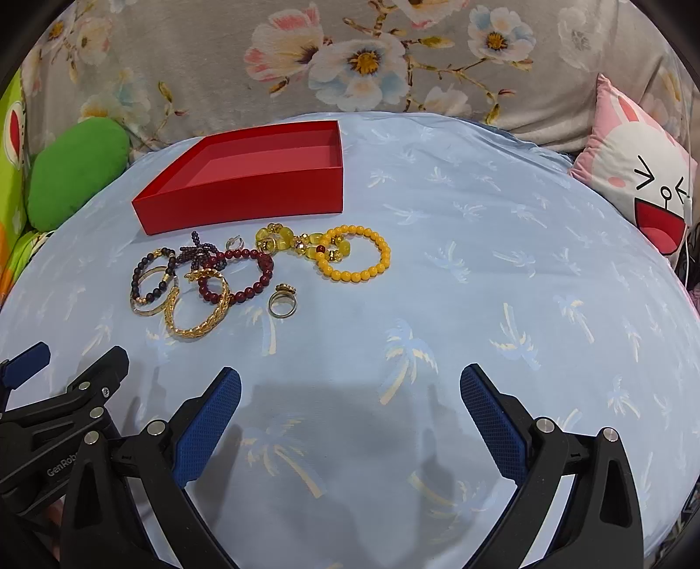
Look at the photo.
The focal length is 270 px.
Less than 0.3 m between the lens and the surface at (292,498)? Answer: Yes.
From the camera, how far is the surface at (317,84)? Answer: About 46.8 cm.
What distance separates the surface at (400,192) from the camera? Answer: About 30.1 cm.
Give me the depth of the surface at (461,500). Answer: About 10.3 cm.
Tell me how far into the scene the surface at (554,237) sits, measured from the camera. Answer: About 26.2 cm.
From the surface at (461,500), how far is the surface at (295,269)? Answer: About 19.8 cm.
